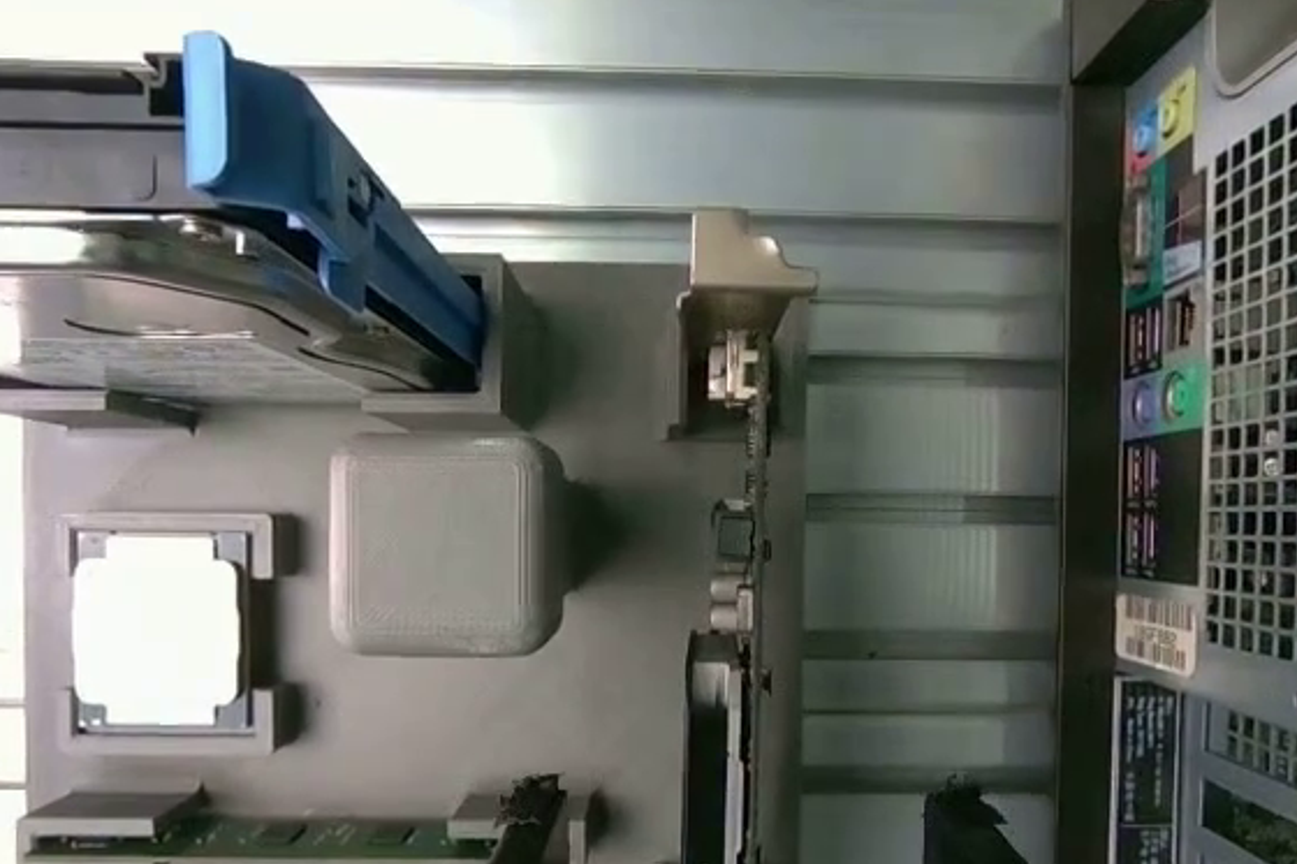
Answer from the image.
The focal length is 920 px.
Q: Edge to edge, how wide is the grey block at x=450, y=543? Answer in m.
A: 0.030 m.
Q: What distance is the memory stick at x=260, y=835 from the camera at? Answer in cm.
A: 23.9 cm.
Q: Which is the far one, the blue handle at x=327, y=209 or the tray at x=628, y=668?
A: The tray.
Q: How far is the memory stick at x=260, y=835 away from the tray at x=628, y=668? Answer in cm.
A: 10.6 cm.
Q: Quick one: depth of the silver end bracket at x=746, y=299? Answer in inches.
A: 5.6 in.
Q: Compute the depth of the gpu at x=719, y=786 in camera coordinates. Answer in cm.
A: 18.3 cm.
